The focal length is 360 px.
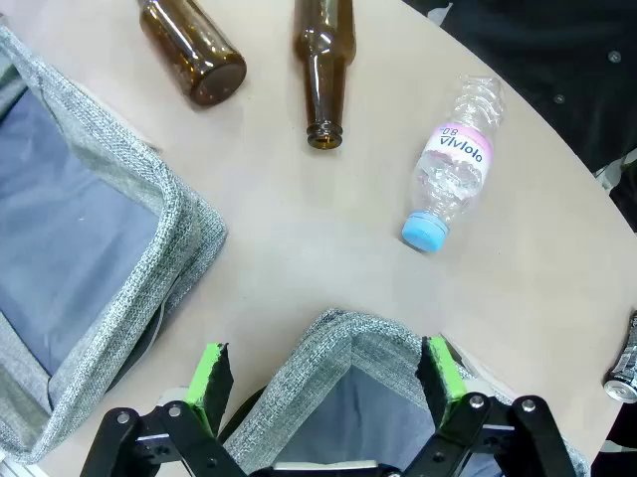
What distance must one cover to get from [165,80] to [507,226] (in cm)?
33.6

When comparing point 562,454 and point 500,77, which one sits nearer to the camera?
point 562,454

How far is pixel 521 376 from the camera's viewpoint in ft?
0.926

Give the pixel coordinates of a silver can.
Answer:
(624,359)

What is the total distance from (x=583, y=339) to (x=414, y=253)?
23.0 centimetres

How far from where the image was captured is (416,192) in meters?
0.282

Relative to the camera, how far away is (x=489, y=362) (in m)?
0.279

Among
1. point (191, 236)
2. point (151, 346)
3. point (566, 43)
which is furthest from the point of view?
point (566, 43)

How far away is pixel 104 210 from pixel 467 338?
0.315 m

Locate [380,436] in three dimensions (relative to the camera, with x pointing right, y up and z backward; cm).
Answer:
(5.0, -15.1, -25.3)

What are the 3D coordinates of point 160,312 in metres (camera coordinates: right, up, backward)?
(-0.099, -0.042, -0.207)

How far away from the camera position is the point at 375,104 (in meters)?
0.297

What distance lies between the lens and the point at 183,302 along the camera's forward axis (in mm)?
250

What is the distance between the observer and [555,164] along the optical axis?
1.068 ft

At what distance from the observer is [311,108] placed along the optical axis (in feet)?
0.842

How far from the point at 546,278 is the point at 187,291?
0.325m

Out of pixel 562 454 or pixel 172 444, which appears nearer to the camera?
pixel 562 454

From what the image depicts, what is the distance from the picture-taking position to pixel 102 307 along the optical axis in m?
0.235
